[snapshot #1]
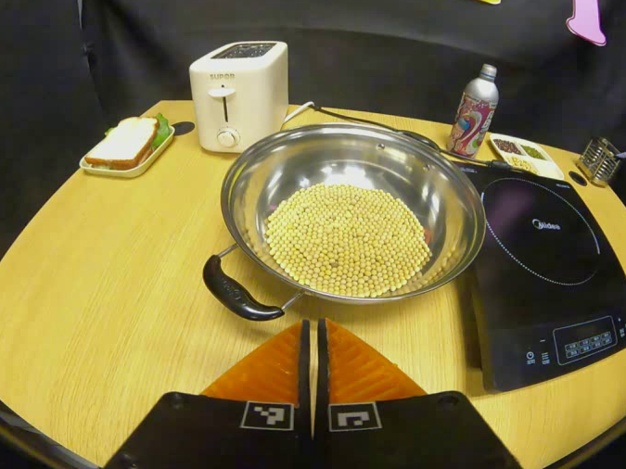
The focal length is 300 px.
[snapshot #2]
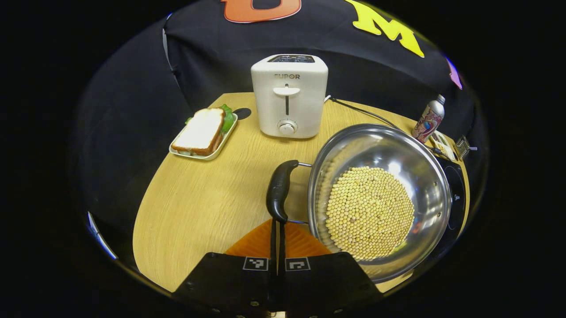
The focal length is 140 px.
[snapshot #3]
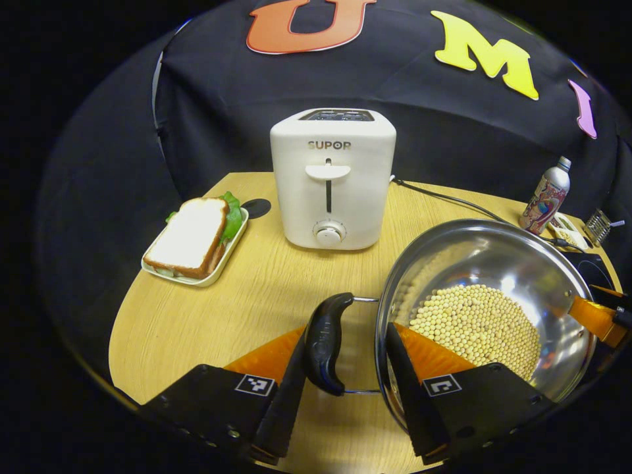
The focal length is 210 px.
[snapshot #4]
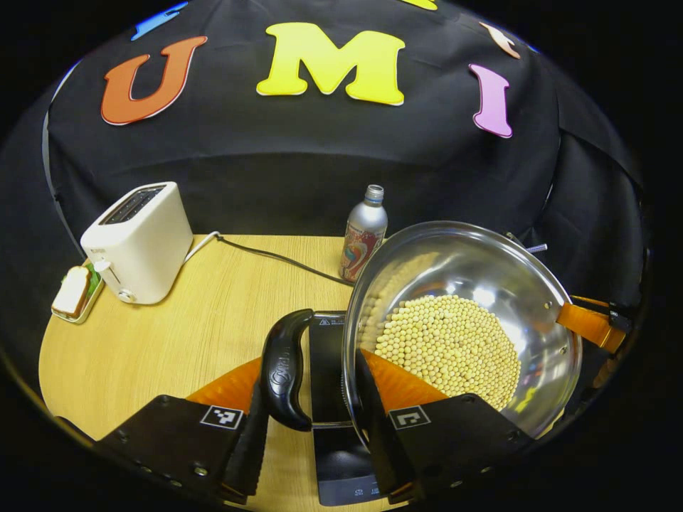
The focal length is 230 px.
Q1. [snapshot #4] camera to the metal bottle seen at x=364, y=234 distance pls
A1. ~32.8cm

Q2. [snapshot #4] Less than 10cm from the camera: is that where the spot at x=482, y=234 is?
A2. No

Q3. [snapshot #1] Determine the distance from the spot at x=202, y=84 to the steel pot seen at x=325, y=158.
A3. ~20.5cm

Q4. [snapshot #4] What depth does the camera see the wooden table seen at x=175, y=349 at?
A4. ~23.5cm

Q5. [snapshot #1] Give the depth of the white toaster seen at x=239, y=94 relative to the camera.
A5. ~34.3cm

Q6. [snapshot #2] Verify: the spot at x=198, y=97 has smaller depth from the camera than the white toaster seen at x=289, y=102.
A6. No

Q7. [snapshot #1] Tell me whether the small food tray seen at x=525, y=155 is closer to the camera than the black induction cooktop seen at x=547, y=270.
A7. No

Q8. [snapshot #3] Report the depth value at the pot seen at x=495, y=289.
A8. ~17.4cm

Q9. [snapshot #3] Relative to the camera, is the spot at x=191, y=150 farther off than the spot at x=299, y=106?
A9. Yes

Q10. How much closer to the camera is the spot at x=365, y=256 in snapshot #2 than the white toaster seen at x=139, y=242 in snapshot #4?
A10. 9.7cm

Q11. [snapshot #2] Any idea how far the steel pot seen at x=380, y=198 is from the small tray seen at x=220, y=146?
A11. ~29.9cm

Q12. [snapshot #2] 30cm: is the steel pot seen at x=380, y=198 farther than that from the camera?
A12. No

